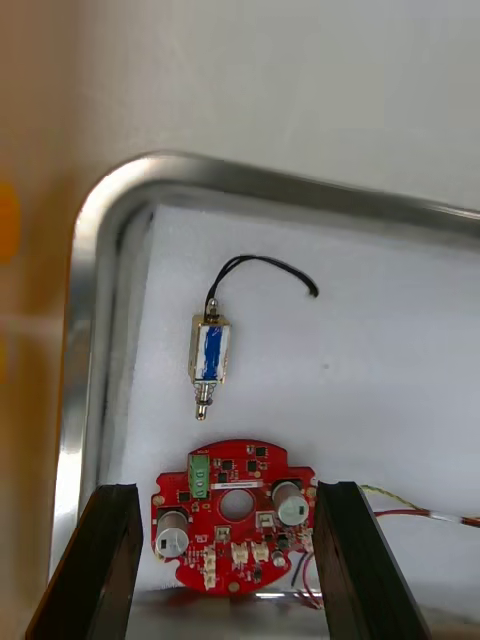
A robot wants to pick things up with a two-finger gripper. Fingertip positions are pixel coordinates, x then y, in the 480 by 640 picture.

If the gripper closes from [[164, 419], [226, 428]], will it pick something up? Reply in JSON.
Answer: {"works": false, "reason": "slips"}

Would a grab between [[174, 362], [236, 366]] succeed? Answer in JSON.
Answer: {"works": true}

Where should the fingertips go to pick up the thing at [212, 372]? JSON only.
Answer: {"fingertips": [[165, 360], [244, 368]]}

